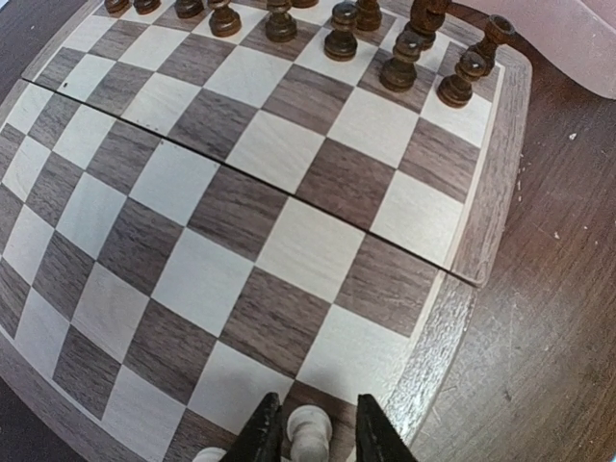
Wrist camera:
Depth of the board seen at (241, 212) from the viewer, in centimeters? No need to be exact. Approximately 12 centimeters.
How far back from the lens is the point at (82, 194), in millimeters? Roughly 117 millimeters.
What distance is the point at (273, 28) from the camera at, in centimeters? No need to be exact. Around 13 centimeters.
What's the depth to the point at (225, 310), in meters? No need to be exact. I'd say 0.11 meters.
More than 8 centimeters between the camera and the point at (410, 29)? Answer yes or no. Yes
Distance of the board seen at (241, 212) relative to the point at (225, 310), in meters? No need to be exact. It comes to 0.04 meters.
